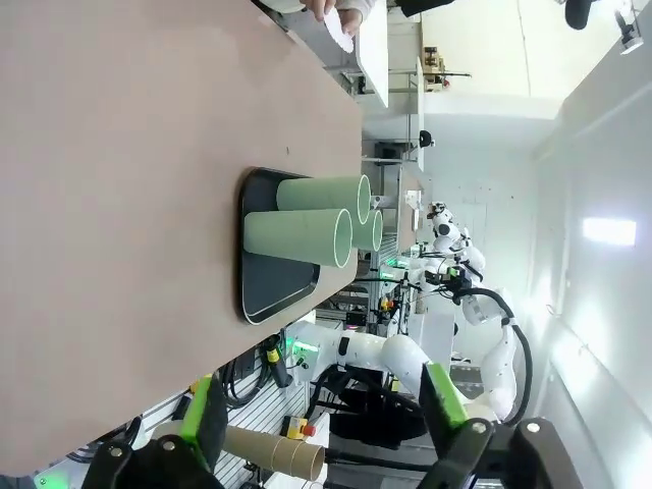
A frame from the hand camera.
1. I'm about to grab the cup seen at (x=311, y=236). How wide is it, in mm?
Roughly 71 mm.
